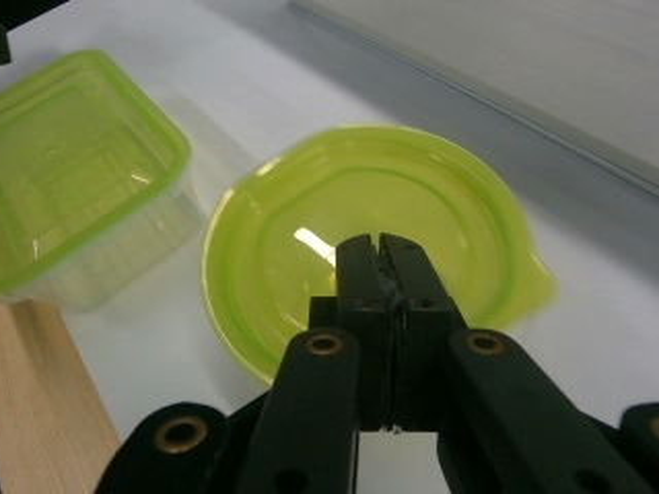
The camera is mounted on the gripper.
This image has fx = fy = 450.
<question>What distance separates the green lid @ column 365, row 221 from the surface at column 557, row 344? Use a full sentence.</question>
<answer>The real-world distance between the green lid @ column 365, row 221 and the surface at column 557, row 344 is approximately 91 millimetres.</answer>
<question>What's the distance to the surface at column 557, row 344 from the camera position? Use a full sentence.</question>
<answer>Relative to the camera, the surface at column 557, row 344 sits at a depth of 176 millimetres.</answer>
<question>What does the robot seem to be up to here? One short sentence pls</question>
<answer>It seems to be positioning its gripper over a round green plastic lid or dish, possibly to pick it up.</answer>
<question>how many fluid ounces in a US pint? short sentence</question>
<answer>A US pint is 16 US fluid ounces.</answer>
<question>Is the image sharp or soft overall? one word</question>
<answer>Soft</answer>
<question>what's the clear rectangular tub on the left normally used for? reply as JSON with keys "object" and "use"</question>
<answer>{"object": "clear rectangular tub", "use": "storing food"}</answer>
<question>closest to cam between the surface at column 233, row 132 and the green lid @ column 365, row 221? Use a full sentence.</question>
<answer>Measured from the camera, the closer of the surface at column 233, row 132 and the green lid @ column 365, row 221 is the green lid @ column 365, row 221.</answer>
